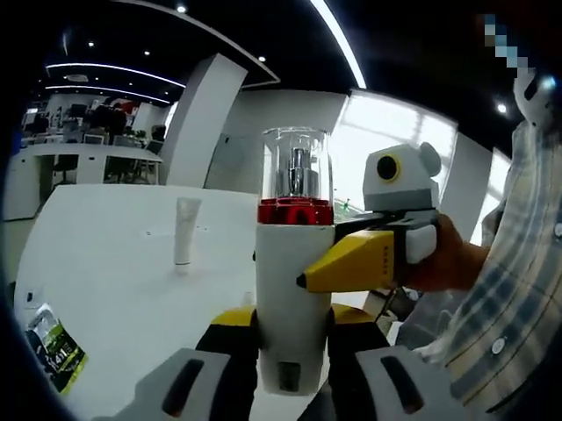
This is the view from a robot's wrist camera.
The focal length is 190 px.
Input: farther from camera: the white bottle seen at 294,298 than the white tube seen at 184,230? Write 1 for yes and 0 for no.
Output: 0
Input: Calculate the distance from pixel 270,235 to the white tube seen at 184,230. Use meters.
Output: Roughly 0.336 m.
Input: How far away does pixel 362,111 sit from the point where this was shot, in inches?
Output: That's 87.6 in.
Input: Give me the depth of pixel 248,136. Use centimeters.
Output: That's 309.5 cm.
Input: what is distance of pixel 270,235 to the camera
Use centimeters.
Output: Roughly 8.2 cm.
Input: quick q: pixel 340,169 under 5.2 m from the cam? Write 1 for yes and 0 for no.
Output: 1
